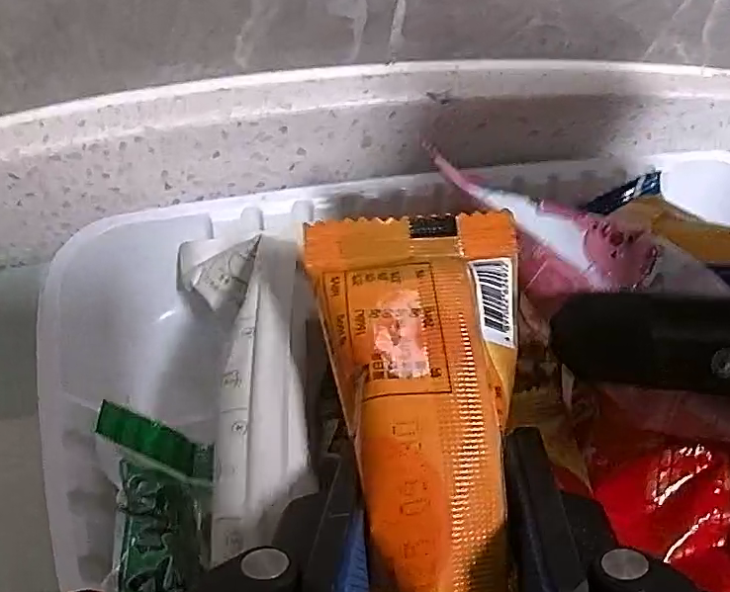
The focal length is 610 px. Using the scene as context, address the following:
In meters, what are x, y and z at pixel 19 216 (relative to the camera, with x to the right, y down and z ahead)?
(-0.122, -0.027, 0.187)

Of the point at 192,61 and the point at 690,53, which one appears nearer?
the point at 192,61

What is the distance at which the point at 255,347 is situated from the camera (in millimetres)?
140

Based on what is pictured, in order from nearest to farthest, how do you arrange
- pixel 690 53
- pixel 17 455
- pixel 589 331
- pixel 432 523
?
1. pixel 432 523
2. pixel 589 331
3. pixel 17 455
4. pixel 690 53

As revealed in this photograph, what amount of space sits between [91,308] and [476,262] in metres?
0.124

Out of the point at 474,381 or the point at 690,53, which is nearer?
the point at 474,381

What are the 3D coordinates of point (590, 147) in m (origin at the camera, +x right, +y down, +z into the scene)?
(0.094, -0.064, 0.241)

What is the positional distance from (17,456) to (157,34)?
13.8 cm

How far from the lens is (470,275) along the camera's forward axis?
113 mm

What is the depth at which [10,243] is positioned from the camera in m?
0.196

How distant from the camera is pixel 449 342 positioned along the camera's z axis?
108 millimetres

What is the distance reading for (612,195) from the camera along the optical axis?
0.776 feet

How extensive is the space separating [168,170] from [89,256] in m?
0.039

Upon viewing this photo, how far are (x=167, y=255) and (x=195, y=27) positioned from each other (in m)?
0.077

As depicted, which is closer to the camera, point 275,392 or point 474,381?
point 474,381

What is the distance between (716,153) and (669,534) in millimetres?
194

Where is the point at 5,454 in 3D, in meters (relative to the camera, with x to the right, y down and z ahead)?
(-0.120, 0.050, 0.170)

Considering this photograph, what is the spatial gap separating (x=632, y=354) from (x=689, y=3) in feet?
0.550

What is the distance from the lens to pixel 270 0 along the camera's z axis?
6.55 inches

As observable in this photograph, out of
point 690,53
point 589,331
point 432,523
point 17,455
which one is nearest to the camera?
point 432,523

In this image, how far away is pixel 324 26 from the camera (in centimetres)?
18.0

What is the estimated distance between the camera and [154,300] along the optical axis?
20.3cm

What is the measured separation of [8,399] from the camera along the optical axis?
0.179 metres
